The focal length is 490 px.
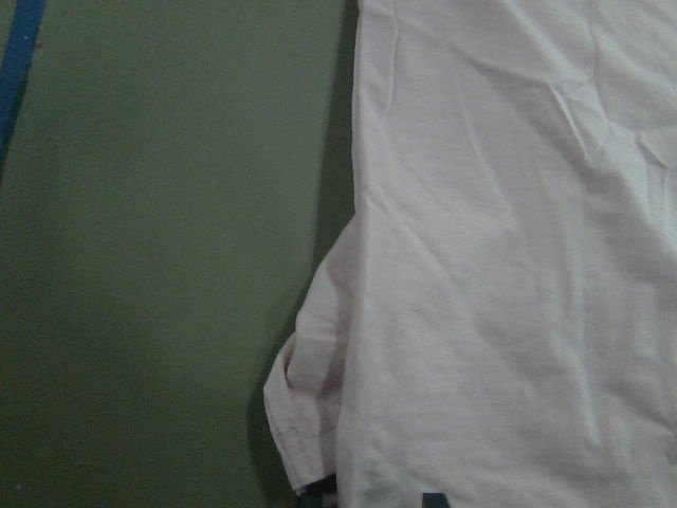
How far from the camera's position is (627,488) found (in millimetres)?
178

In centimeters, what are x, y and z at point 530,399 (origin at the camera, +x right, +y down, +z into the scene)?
(7.0, 5.2, 18.0)

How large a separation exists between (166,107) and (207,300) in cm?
7.6

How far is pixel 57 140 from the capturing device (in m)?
0.18

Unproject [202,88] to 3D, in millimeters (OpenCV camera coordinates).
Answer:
(-53, -65, 191)

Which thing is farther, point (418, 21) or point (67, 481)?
point (418, 21)

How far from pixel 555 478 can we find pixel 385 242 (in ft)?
0.34

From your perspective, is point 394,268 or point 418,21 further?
point 418,21

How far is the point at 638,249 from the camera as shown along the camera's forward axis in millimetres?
198

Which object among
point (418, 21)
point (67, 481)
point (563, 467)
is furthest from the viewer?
point (418, 21)

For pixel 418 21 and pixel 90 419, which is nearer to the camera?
pixel 90 419

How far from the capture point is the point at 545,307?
0.19 meters

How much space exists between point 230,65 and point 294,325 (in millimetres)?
106

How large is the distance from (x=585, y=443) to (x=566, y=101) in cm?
13.8

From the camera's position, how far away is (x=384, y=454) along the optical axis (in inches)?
6.48

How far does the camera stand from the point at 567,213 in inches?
7.78

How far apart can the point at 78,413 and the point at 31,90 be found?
0.388ft

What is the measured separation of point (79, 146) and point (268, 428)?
122 millimetres

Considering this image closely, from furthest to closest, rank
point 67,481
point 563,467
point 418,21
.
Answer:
point 418,21 > point 563,467 > point 67,481

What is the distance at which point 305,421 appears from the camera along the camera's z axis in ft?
0.54

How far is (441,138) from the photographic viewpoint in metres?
0.20

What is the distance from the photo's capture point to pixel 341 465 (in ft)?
0.52

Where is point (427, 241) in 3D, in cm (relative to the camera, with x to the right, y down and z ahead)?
(3.4, -0.6, 18.6)
